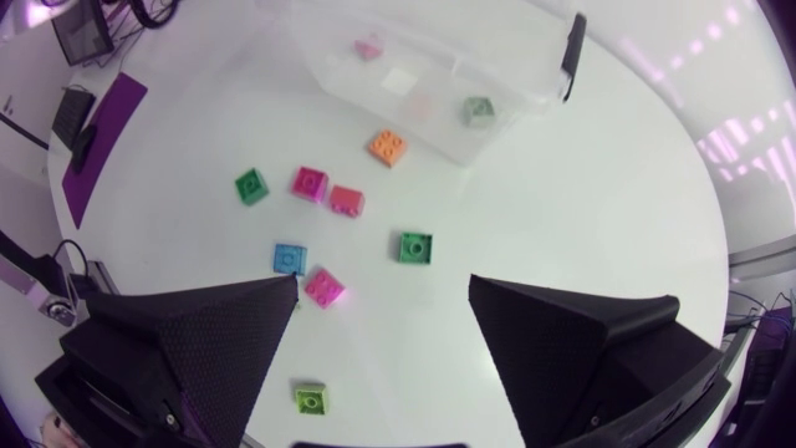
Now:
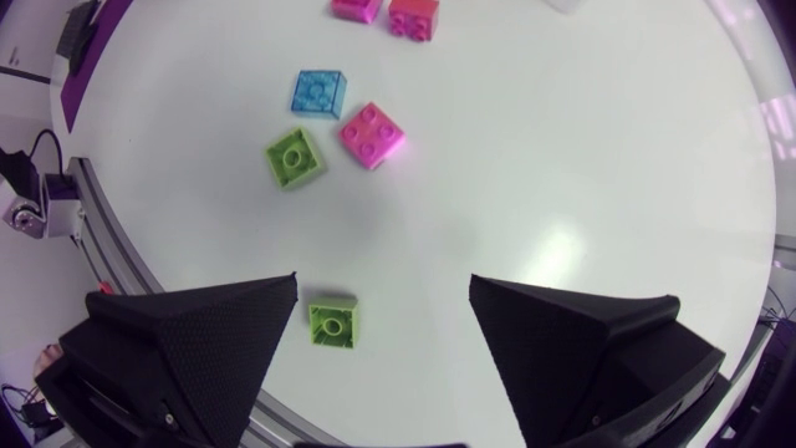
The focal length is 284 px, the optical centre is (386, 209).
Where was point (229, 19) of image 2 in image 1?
[219, 180]
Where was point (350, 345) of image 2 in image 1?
[323, 413]
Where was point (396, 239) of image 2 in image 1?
[346, 349]
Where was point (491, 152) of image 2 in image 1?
[403, 291]
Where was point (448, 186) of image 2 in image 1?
[376, 315]
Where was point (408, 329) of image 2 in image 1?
[360, 402]
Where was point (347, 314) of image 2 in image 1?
[319, 394]
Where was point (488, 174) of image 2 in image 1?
[401, 306]
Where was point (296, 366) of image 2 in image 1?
[289, 429]
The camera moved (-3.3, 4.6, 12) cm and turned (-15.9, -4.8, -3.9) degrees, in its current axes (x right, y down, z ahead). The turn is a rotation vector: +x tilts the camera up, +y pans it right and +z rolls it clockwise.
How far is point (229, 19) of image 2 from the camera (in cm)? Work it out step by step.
In image 1: (219, 180)
Lens distortion: too large to triangulate
Depth by eye ≈ 20.4 cm
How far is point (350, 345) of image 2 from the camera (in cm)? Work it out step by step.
In image 1: (323, 413)
Lens distortion: too large to triangulate
Depth by eye ≈ 17.9 cm
